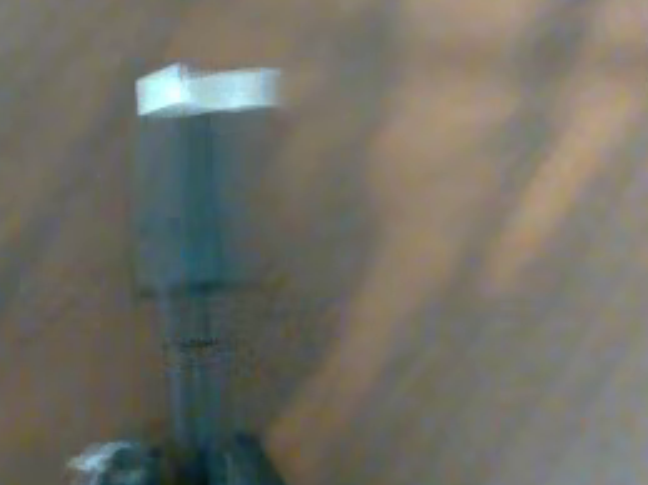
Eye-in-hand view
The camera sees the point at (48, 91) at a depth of 10.7 cm.
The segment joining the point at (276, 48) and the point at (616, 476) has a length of 6.8 cm.
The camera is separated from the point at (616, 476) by 10.5 cm.
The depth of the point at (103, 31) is 11.0 cm.
